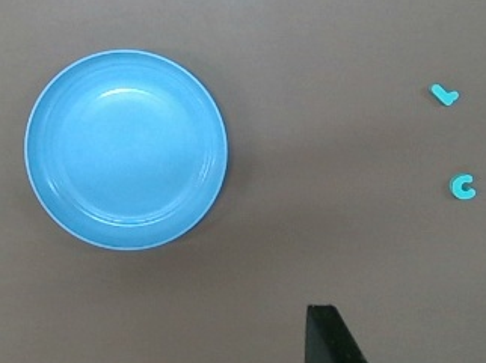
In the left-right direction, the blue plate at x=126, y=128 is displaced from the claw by 1.4 inches left.
